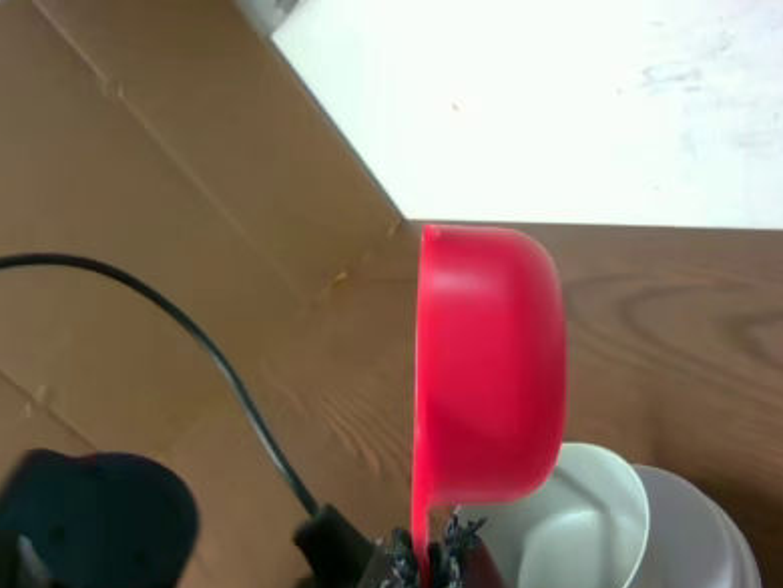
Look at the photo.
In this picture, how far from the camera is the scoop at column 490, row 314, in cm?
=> approximately 9.1 cm
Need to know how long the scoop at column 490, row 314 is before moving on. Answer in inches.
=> approximately 1.6 in
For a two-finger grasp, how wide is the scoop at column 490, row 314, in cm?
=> approximately 2.1 cm
